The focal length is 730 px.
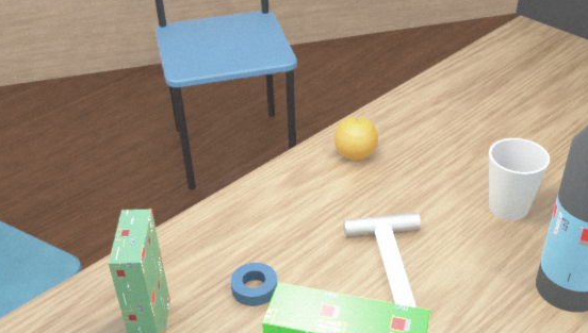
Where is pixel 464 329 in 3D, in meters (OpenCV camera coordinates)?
(0.220, 0.210, 0.932)

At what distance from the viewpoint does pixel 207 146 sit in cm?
286.8

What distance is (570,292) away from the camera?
36.55 inches

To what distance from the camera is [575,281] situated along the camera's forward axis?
91.5cm

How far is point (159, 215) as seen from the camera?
8.377 ft

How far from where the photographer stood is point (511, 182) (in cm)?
103.9

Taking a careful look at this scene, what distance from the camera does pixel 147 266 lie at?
0.851m

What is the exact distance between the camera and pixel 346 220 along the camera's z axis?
3.492 ft

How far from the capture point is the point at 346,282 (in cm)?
100.4

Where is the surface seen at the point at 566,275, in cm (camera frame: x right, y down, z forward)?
(34.5, 13.8, 91.7)

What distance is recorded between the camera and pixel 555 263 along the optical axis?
92.2 centimetres

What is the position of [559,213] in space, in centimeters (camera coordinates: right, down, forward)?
(32.6, 5.7, 88.9)
